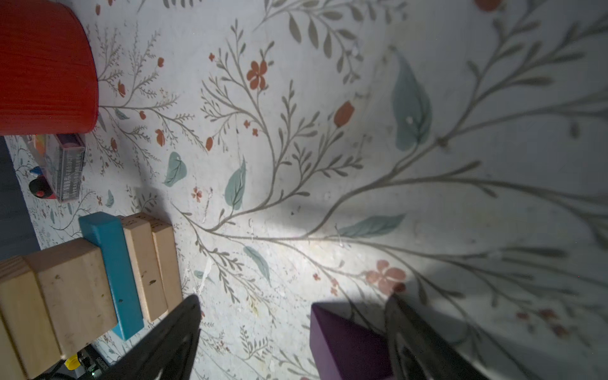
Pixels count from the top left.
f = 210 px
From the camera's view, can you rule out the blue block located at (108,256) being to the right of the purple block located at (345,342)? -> yes
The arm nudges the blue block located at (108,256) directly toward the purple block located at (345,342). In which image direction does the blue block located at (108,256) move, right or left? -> right
